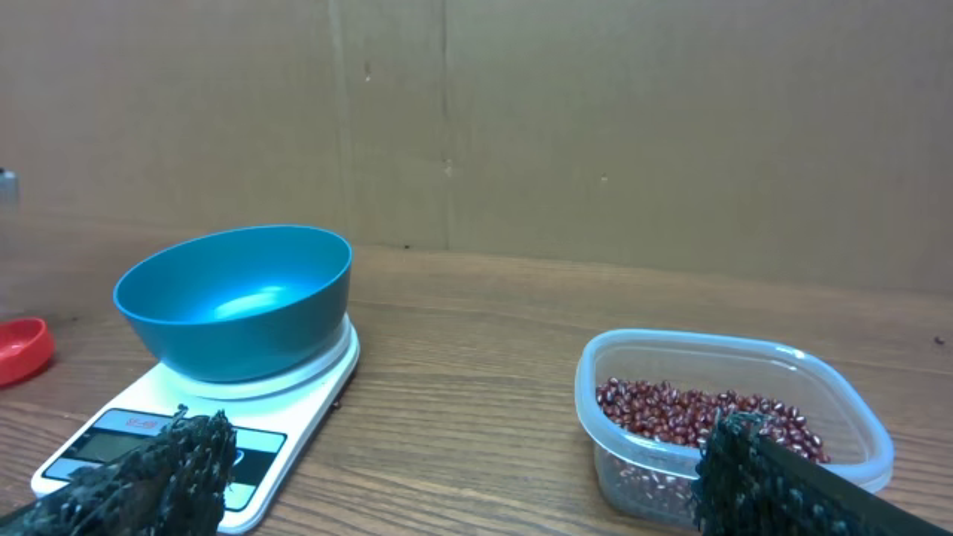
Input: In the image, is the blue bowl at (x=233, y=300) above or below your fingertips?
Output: above
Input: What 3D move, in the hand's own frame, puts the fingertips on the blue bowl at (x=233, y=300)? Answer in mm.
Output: 217 millimetres to the left / 137 millimetres down / 308 millimetres forward
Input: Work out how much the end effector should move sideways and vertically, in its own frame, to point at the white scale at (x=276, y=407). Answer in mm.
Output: 140 millimetres to the left / 161 millimetres down
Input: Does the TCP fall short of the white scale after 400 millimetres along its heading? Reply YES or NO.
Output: NO
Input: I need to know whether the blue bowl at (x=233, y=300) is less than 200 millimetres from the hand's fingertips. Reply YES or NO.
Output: NO
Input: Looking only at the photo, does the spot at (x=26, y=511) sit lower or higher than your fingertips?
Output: lower
